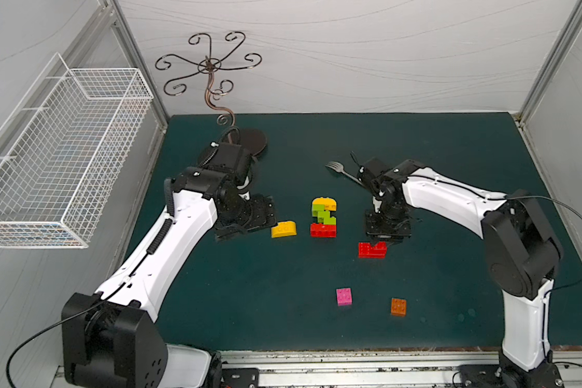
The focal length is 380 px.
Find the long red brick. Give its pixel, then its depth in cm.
(368, 250), 92.2 cm
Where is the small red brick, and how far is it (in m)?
(318, 230), 0.959 m
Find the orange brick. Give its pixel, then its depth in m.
(398, 305), 0.841 m
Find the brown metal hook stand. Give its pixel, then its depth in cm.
(253, 142), 113.9 cm
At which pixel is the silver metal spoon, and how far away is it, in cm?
(337, 167), 110.2 cm
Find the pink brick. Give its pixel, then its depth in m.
(344, 296), 0.857 m
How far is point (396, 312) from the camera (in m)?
0.838
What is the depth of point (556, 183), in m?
1.134
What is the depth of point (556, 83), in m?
1.127
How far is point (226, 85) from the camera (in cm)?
84.7
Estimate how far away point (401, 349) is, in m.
0.800
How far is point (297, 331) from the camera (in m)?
0.830
